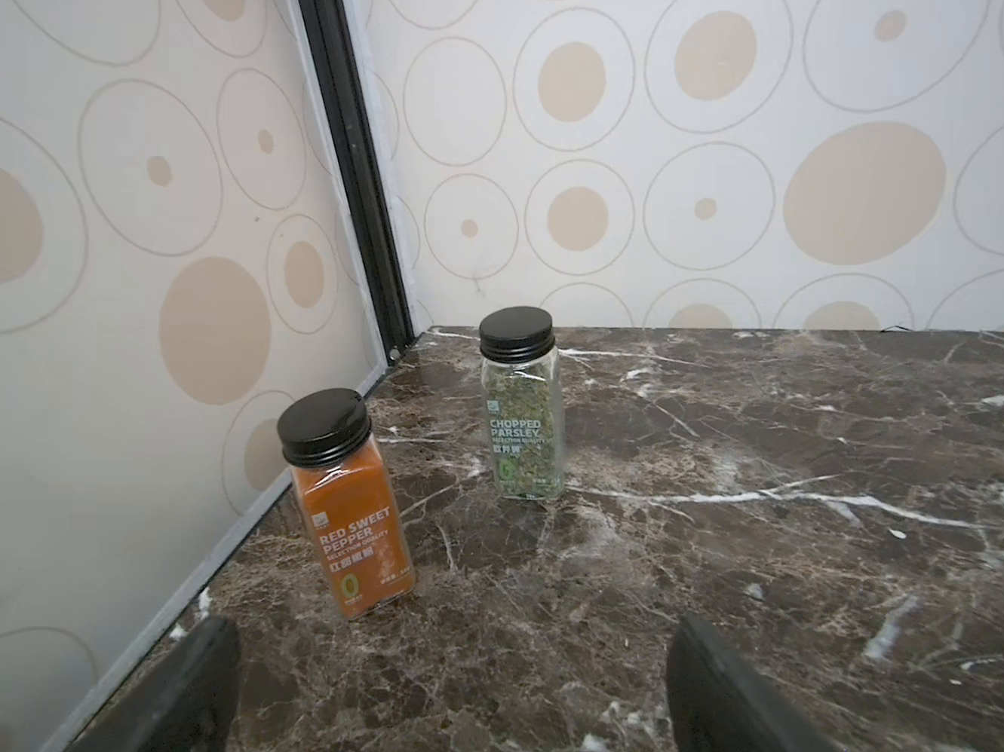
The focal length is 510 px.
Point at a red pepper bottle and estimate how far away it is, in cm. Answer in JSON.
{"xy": [354, 514], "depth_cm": 24.0}
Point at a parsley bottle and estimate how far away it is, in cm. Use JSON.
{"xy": [521, 420], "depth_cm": 29.0}
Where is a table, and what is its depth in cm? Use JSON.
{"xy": [833, 529], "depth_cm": 26.3}
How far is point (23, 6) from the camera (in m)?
0.267
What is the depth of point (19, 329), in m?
0.269
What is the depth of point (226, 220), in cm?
39.5
